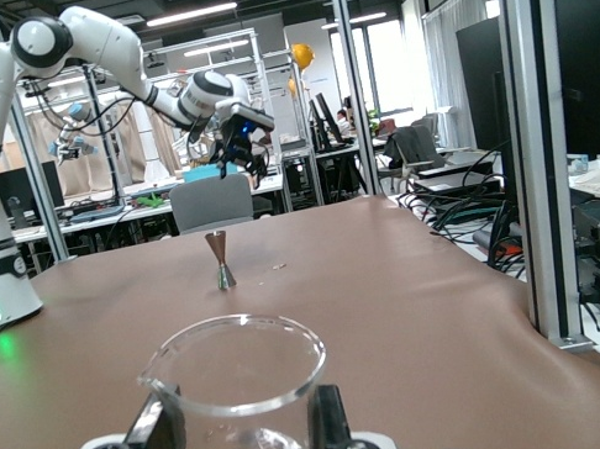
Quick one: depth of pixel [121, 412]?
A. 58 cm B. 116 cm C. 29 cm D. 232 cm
A
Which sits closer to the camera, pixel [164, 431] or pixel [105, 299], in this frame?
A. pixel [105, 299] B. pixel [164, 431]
B
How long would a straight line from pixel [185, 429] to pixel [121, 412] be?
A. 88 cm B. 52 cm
B
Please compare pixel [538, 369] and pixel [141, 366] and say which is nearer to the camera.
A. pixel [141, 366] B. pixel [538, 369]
B
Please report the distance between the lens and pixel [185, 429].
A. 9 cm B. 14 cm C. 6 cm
B
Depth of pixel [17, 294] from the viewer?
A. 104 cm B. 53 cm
A
